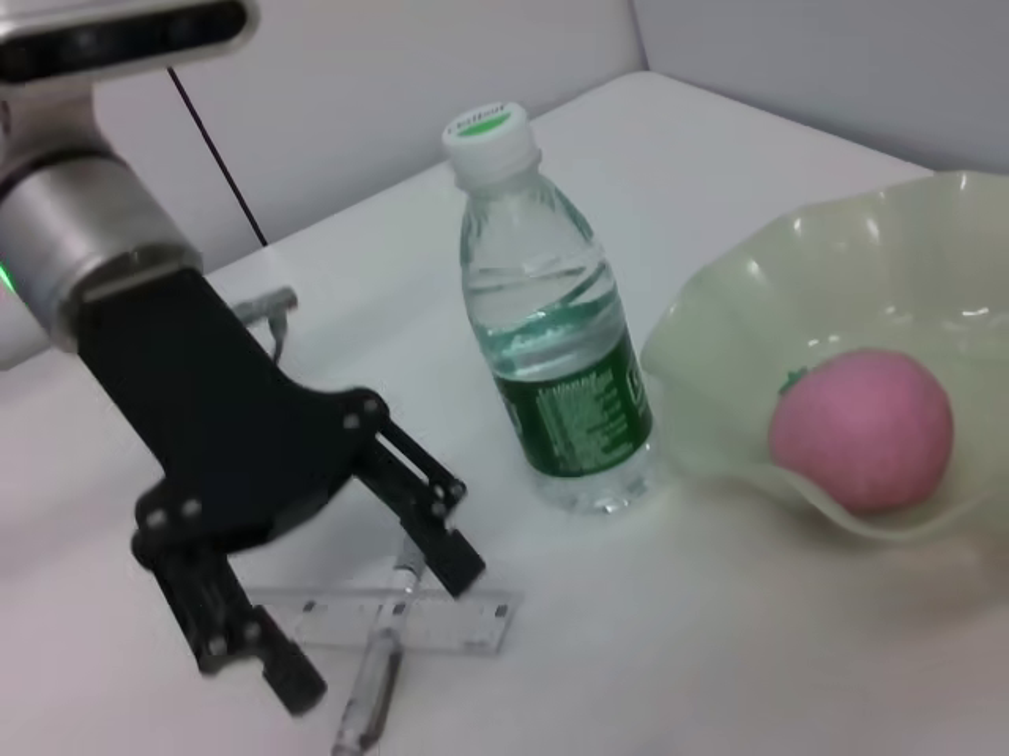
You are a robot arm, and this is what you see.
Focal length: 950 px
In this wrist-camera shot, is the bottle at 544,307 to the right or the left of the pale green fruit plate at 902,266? left
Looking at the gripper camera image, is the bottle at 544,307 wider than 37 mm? yep
